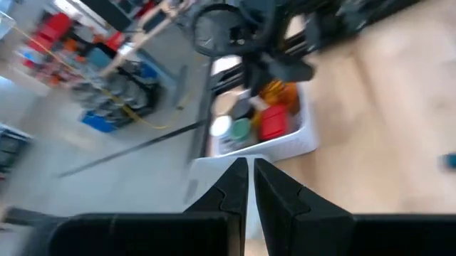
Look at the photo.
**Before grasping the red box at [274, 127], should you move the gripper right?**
Yep

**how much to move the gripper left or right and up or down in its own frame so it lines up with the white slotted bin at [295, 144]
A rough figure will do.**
0.10m to the right, then 0.11m down

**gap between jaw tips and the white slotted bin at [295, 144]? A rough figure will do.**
0.31m

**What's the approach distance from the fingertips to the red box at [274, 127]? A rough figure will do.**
0.28m

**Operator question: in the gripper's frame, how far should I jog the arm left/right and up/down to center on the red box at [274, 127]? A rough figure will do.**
0.07m to the right, then 0.08m down

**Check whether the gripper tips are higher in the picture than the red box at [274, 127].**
Nope

